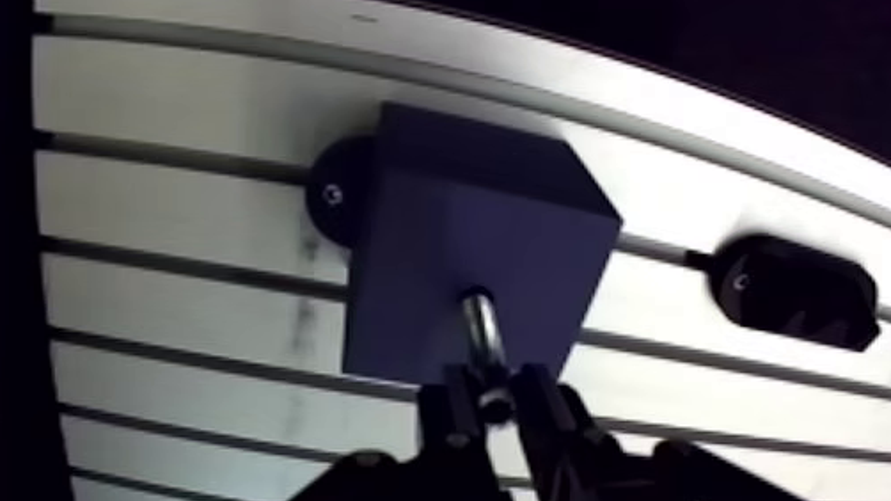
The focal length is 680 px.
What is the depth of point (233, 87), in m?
0.243
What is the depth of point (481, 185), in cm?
19.2
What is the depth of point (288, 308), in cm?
29.9
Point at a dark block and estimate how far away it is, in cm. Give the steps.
Pixel: (492, 217)
Endpoints: (363, 237), (594, 285)
Apparent span = sqrt((594 - 363)^2 + (285 - 237)^2) = 236 px
True span: about 7.4 cm
Distance = focal length * true span / apparent span = 680 * 7.4 / 236 = 21.3 cm
